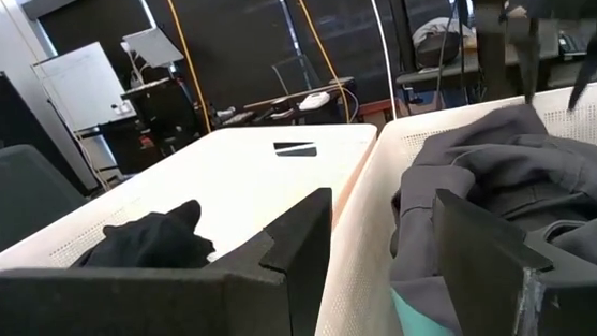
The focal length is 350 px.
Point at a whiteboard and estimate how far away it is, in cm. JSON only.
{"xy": [83, 85], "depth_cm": 342.7}
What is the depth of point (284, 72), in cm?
326.4
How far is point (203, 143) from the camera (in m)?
0.586
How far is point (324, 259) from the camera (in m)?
0.090
